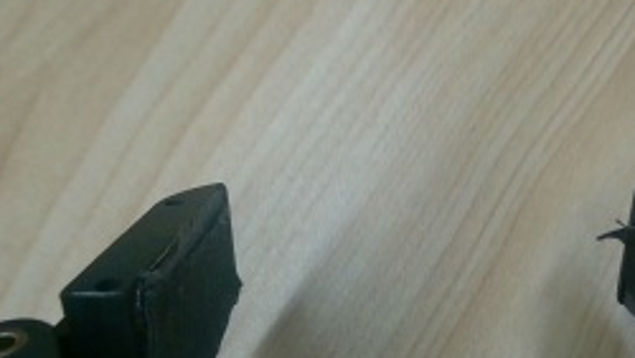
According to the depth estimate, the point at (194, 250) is 81 mm from the camera.
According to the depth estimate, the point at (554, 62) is 133 mm from the camera.
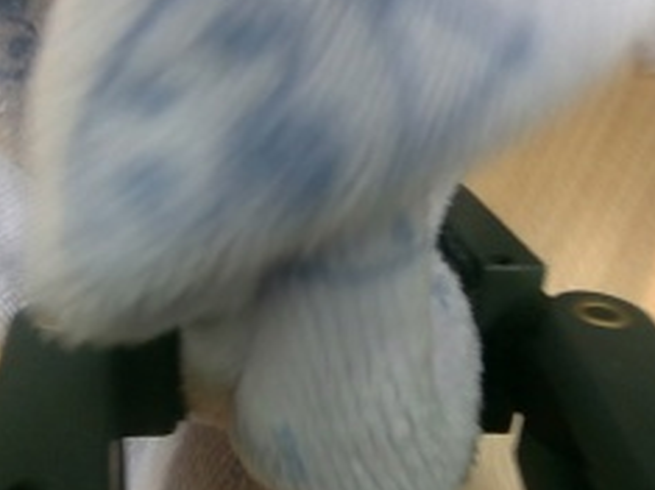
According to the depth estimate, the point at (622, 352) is 71 mm from the camera.
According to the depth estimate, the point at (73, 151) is 58 mm from the camera.
